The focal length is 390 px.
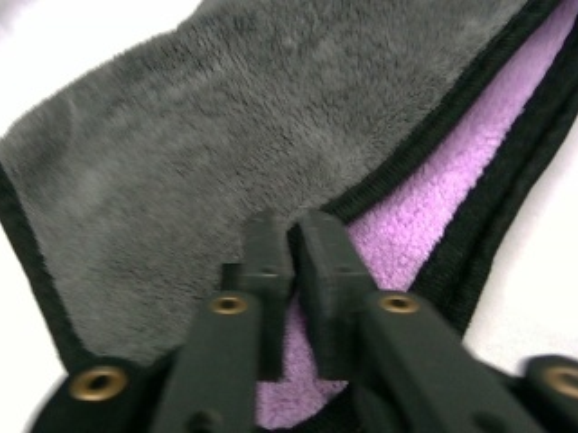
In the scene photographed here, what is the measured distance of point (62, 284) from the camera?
137 millimetres

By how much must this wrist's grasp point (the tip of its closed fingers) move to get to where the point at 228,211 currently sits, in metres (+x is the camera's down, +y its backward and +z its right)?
(-0.008, -0.021, -0.020)

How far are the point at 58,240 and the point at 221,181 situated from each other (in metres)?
0.073

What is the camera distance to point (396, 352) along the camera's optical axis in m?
0.057

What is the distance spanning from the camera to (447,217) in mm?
112

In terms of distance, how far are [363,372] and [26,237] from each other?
0.494ft

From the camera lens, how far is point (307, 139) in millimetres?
144

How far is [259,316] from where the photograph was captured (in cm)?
6.7

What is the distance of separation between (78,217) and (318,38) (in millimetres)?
124

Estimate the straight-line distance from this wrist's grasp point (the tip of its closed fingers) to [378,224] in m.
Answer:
0.028

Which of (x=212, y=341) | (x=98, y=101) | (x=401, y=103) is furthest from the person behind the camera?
(x=98, y=101)

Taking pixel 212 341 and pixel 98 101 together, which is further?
pixel 98 101

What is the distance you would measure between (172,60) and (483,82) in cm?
12.4

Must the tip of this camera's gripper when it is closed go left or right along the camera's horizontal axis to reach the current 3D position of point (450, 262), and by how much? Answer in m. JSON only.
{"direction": "right", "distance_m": 0.041}

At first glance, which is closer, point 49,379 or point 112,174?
point 49,379

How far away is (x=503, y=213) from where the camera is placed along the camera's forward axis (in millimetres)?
107

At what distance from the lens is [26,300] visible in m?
0.140

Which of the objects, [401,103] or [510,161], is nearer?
[510,161]

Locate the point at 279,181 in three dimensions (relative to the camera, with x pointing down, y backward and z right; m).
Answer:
(-0.012, -0.136, -0.004)

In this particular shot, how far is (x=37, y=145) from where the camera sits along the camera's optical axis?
16.8 cm

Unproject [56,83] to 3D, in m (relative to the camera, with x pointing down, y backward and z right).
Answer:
(-0.078, -0.216, -0.135)

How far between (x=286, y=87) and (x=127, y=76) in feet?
0.244

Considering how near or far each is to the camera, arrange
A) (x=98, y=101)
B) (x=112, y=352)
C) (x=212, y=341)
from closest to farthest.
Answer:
(x=212, y=341) < (x=112, y=352) < (x=98, y=101)

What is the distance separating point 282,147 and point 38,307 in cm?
10.5

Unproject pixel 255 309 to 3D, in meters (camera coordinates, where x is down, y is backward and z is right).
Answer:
(0.016, -0.069, -0.006)

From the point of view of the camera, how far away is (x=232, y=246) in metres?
0.126

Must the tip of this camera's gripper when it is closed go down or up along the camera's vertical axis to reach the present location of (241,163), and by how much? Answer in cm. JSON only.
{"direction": "up", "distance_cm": 2.6}
